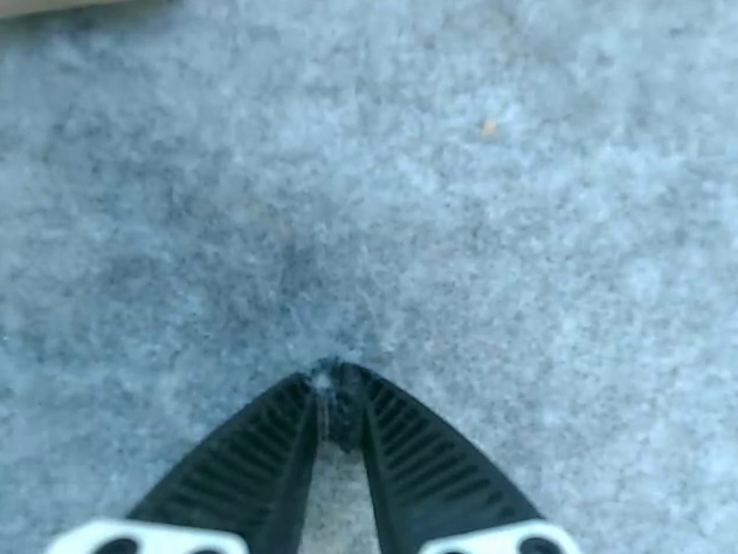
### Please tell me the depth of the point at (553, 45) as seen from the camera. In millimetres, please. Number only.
110

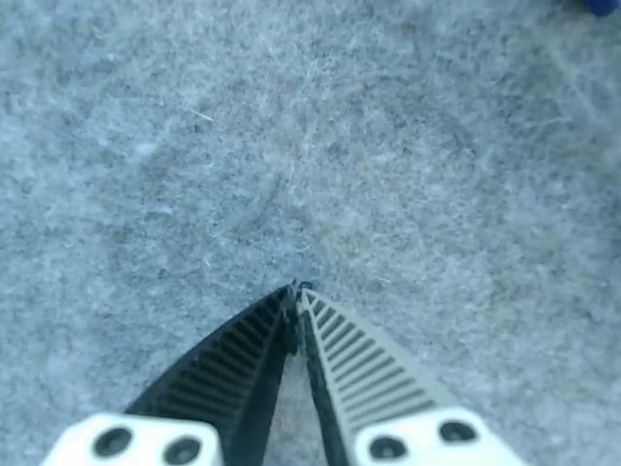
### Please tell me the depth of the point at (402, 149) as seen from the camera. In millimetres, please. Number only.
114

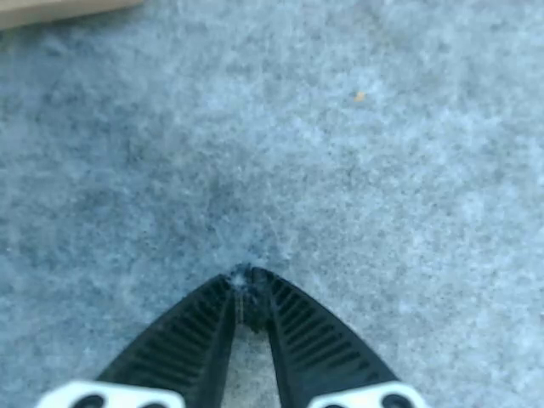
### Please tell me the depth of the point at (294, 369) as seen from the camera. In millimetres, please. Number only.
85

